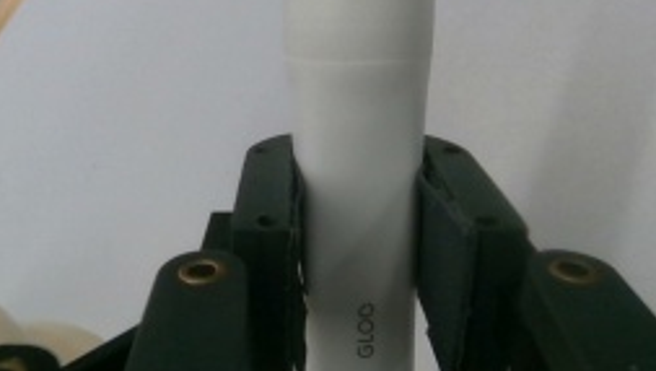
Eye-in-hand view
What distance separates the white glue stick at column 359, row 229 from the camera, in cm? Answer in a sentence. Answer: I'd estimate 9.1 cm.
What's the z-distance of the point at column 455, row 32 from the camera, in cm? Tell me briefly. Answer: Somewhere near 20.6 cm.
Say the depth of the point at column 597, row 143. Answer in cm. Answer in a sentence. Answer: The depth is 16.7 cm.
Based on this photo, what's the distance between the point at column 455, row 32 and the white glue stick at column 359, row 229, in cm? Tell me briefly. Answer: Estimated: 13.8 cm.
